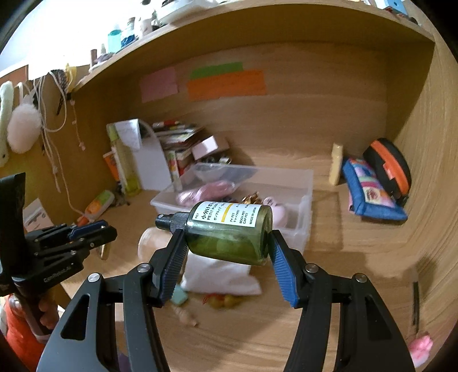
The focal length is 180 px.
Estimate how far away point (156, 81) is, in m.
0.43
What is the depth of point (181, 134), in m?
0.42
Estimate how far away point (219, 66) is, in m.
0.36
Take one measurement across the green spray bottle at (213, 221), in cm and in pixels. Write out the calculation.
Actual span ≈ 3.7 cm
Opposite edges: (211, 257), (215, 201)
Span in pixels = √((215 - 211)² + (257 - 201)²) = 56 px
